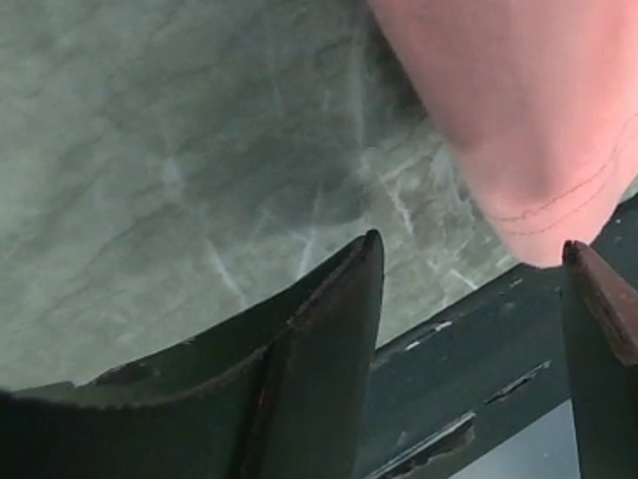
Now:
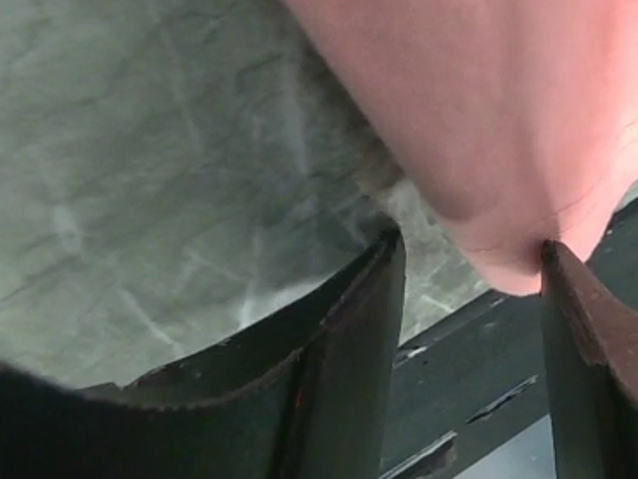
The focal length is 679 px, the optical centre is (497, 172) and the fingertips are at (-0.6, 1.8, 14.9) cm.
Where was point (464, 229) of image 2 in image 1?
[492, 198]
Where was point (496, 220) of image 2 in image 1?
[520, 192]
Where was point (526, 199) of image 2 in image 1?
[543, 178]
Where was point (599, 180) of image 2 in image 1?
[606, 165]
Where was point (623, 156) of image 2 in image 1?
[629, 144]
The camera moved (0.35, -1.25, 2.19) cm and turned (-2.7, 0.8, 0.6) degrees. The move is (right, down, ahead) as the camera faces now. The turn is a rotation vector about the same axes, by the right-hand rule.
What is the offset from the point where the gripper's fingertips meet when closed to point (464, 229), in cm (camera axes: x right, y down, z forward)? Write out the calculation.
In image 1: (492, 198)
Lens distortion: small
Corrected for the turn = (492, 198) rotated by (2.7, -0.8, -0.6) degrees = (483, 166)
Disparity in y = 166 - 229 = -63 px
Pixels from centre = 166 - 172 = -6 px
Depth = (focal length * move down - pixels from centre * move ahead) / disparity = (679 * (-1.25) - (-6) * 2.19) / (-63) = (-848.75 - (-13.14)) / (-63) = -835.61 / (-63) = 13.3 cm
Right of the camera = (x - centre x) * depth / focal length = (464 - 497) * 13.3 / 679 = -0.6 cm
Down from the camera = (y - centre y) * depth / focal length = (229 - 172) * 13.3 / 679 = 1.1 cm
From the fingertips = (right, down, depth) - fingertips = (-0.6, 1.1, 13.3) - (-0.6, 1.8, 14.9) = (0.0, -0.7, -1.6) cm
If I closed now, would that point be between the fingertips? maybe
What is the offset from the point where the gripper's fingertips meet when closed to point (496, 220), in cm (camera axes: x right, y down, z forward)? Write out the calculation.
In image 1: (520, 192)
Lens distortion: small
Corrected for the turn = (520, 192) rotated by (2.7, -0.8, -0.6) degrees = (511, 160)
Disparity in y = 160 - 220 = -60 px
Pixels from centre = 160 - 172 = -12 px
Depth = (focal length * move down - pixels from centre * move ahead) / disparity = (679 * (-1.25) - (-12) * 2.19) / (-60) = (-848.75 - (-26.28)) / (-60) = -822.47 / (-60) = 13.7 cm
Right of the camera = (x - centre x) * depth / focal length = (496 - 497) * 13.7 / 679 = 0.0 cm
Down from the camera = (y - centre y) * depth / focal length = (220 - 172) * 13.7 / 679 = 1.0 cm
From the fingertips = (right, down, depth) - fingertips = (0.0, 1.0, 13.7) - (-0.6, 1.8, 14.9) = (0.6, -0.8, -1.2) cm
If I closed now, would that point be between the fingertips? maybe
